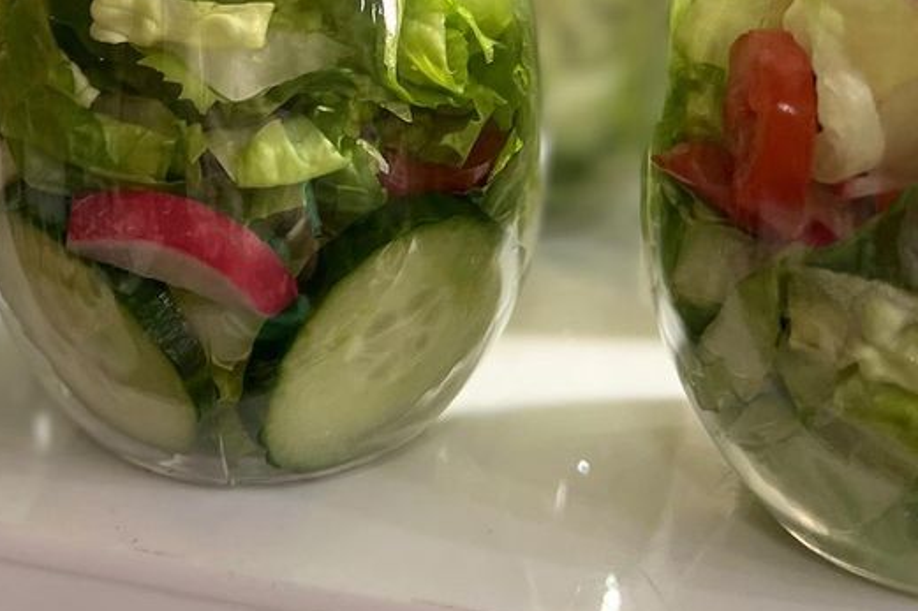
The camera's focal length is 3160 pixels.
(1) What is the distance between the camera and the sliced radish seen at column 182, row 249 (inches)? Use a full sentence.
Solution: The sliced radish seen at column 182, row 249 is at a depth of 19.5 inches.
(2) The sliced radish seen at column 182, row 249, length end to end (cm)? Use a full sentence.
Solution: The length of the sliced radish seen at column 182, row 249 is about 3.7 centimetres.
